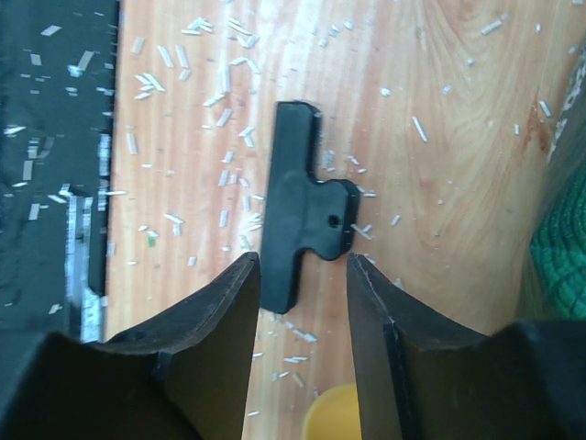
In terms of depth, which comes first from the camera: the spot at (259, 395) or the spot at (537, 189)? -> the spot at (537, 189)
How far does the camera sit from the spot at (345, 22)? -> ~0.178 m
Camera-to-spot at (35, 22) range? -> ~0.201 m
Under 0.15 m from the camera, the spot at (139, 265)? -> no
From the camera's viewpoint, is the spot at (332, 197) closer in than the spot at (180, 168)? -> yes
